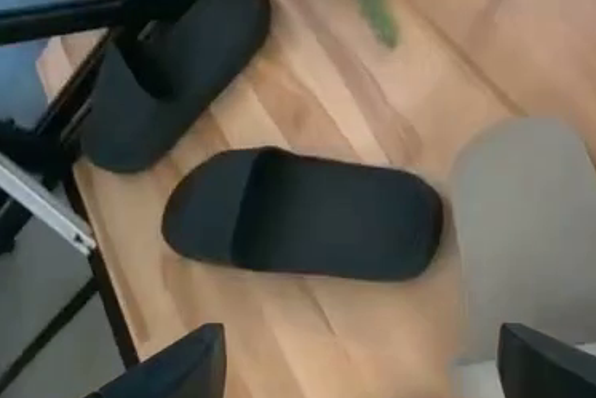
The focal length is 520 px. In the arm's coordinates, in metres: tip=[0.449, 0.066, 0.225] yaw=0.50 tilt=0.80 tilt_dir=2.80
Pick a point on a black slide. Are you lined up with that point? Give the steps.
Black slide: at (282, 211)
Where the gripper would land, going straight down: (573, 361)
Gap right in the image ≈ -0.182 m
Gap up in the image ≈ 0.110 m
Image right, in the arm's axes = (cos(yaw), sin(yaw)) = (cos(0.50), sin(0.50)) = (0.878, 0.479)
Image up, in the arm's axes = (-sin(yaw), cos(yaw)) = (-0.479, 0.878)
Move = gap right × image right + gap up × image up = -0.182 × (0.878, 0.479) + 0.110 × (-0.479, 0.878) = (-0.212, 0.009) m
Goal = tip + move = (0.449, 0.066) + (-0.212, 0.009) = (0.237, 0.075) m
Distance to move = √((-0.212)² + 0.009²) = 0.212 m
Lined up (within 0.02 m)? 0.212 ≥ 0.02, so no
